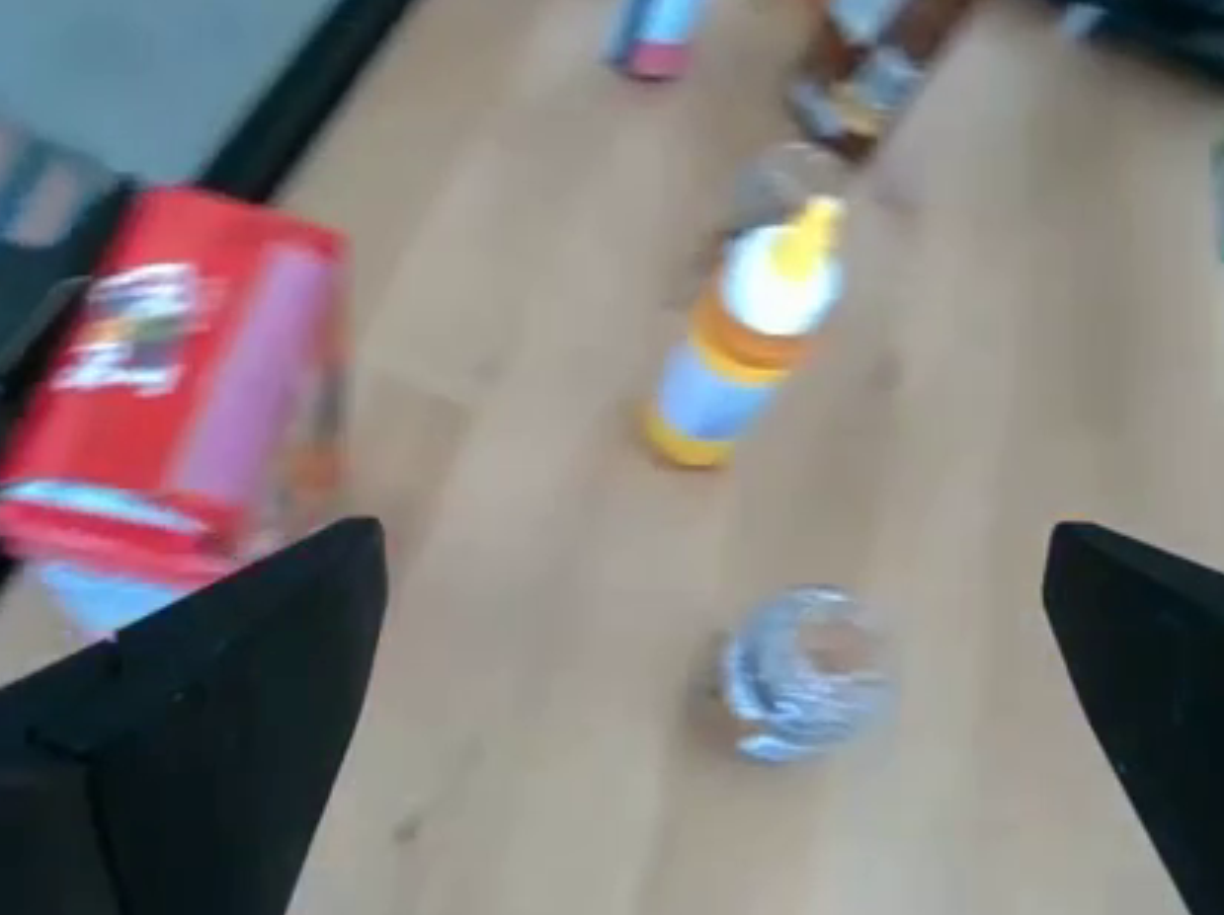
> Would a person carrying the orange-and-white bottle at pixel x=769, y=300 over to the box at pixel x=170, y=466 have to move it toward the right or the left side of the photo? Answer in JSON.
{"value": "left"}
> Is the orange-and-white bottle narrow enough to fit between gripper fingers that open to 50mm? Answer in JSON.
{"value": true}
> So to get the orange-and-white bottle to the box at pixel x=170, y=466, are we moving it closer to the camera or farther from the camera? Answer in JSON.
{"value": "closer"}
> Tell me whether the orange-and-white bottle needs to go down or up in the image to reach the box at pixel x=170, y=466. Answer in JSON.
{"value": "down"}
